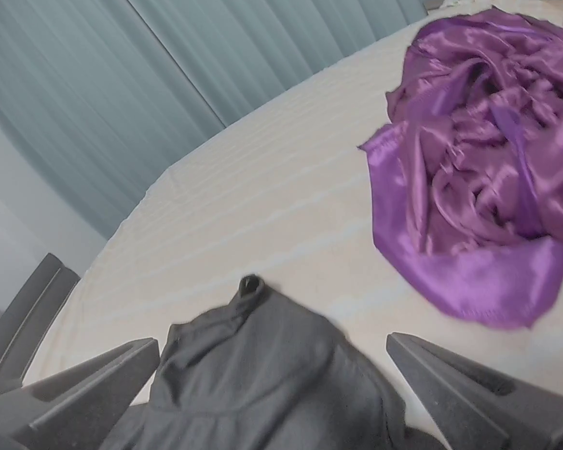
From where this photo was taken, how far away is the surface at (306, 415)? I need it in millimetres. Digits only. 126
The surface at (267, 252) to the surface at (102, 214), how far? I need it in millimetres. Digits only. 2281
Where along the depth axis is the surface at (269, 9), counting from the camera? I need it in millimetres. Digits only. 1010
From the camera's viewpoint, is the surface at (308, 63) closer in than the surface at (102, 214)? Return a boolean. True
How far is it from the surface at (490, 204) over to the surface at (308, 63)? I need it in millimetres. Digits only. 1354
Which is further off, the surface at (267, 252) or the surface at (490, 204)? surface at (267, 252)
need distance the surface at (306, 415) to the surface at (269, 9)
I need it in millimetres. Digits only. 1488
